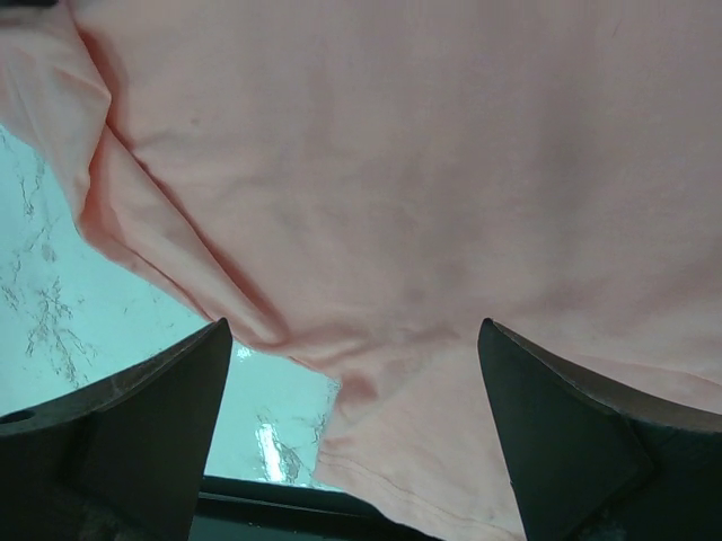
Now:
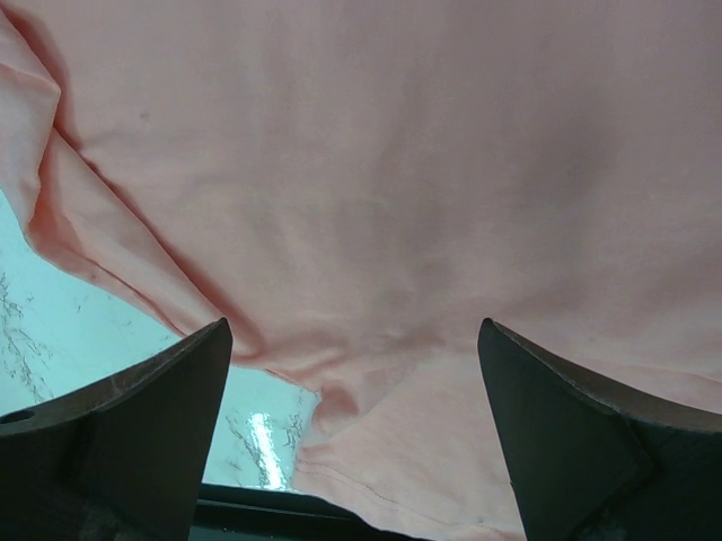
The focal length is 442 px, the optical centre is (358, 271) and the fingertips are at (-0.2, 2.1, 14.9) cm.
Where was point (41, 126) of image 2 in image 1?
[93, 128]
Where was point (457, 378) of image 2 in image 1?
[470, 370]
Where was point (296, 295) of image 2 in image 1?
[321, 289]
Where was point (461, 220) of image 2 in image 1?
[476, 225]
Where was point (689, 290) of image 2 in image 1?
[685, 295]
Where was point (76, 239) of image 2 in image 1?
[120, 230]
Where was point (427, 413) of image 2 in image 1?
[442, 405]
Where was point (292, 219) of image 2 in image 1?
[322, 218]
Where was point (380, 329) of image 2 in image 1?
[399, 323]
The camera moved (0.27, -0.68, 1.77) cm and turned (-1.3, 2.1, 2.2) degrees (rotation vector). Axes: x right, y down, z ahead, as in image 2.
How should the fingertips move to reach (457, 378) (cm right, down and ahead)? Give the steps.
Match in image 1: (470, 370)
Lens distortion: small
Without the rotation = (470, 370) rotated by (1.3, -2.1, -2.2) degrees = (456, 355)
Disparity in y = 355 - 378 = -23 px
Pixels from centre = 355 - 271 = 84 px
Depth = (focal length * move down - pixels from centre * move ahead) / disparity = (442 * (-0.68) - 84 * 1.77) / (-23) = (-300.56 - 148.68) / (-23) = -449.24 / (-23) = 19.5 cm
Right of the camera = (x - centre x) * depth / focal length = (457 - 358) * 19.5 / 442 = 4.4 cm
Down from the camera = (y - centre y) * depth / focal length = (378 - 271) * 19.5 / 442 = 4.7 cm
Offset = (right, down, depth) - fingertips = (4.4, 4.7, 19.5) - (-0.2, 2.1, 14.9) = (4.6, 2.6, 4.6) cm
Between the fingers? no
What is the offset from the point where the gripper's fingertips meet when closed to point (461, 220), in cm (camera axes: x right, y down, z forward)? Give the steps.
Match in image 1: (476, 225)
Lens distortion: small
Without the rotation = (476, 225) rotated by (1.3, -2.1, -2.2) degrees = (457, 211)
Disparity in y = 211 - 220 = -9 px, too small to triangulate
Estimated depth: about 17.9 cm
Right of the camera = (x - centre x) * depth / focal length = (461 - 358) * 17.9 / 442 = 4.2 cm
Down from the camera = (y - centre y) * depth / focal length = (220 - 271) * 17.9 / 442 = -2.1 cm
Offset = (right, down, depth) - fingertips = (4.2, -2.1, 17.9) - (-0.2, 2.1, 14.9) = (4.4, -4.2, 3.0) cm
Between the fingers? no
